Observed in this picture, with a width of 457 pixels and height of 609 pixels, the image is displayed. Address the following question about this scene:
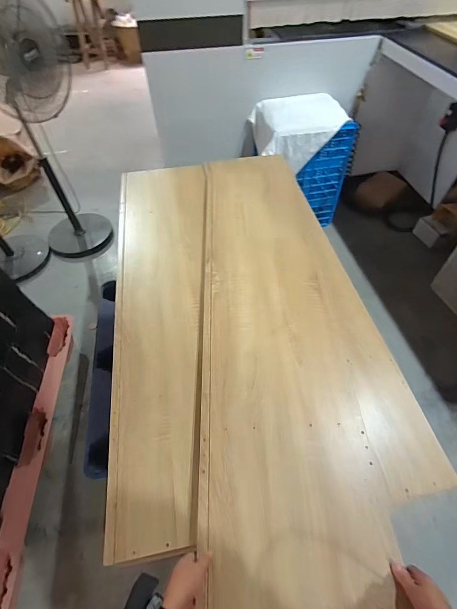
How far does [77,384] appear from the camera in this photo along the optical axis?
1463mm

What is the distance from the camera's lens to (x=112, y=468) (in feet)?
2.216

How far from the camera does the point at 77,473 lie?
1202mm

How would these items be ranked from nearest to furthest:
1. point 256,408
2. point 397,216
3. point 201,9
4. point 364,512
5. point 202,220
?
point 364,512 → point 256,408 → point 202,220 → point 201,9 → point 397,216

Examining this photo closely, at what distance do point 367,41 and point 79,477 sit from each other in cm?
242.7

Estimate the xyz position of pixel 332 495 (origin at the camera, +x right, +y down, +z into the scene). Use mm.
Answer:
(206, 378, 603)

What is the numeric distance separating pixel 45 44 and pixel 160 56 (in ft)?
1.601

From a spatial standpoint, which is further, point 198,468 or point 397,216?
point 397,216

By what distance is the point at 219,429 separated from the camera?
68.5 cm

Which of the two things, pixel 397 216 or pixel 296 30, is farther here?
pixel 397 216

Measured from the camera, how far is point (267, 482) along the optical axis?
618mm

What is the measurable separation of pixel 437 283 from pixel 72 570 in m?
2.026

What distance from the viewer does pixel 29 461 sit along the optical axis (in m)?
1.135

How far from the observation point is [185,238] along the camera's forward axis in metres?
1.115

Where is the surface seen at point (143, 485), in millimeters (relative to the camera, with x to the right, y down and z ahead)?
(-179, 384, 656)

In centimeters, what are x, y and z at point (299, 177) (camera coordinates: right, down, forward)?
(40.4, -71.4, 177.1)

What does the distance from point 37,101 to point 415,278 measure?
7.526 ft

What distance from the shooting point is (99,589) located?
3.250 feet

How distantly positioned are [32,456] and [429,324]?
2.053 m

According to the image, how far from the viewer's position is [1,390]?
1.164m

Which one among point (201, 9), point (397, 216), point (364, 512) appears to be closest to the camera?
point (364, 512)

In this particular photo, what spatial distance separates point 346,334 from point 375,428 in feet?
0.805

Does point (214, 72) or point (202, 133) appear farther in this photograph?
point (202, 133)
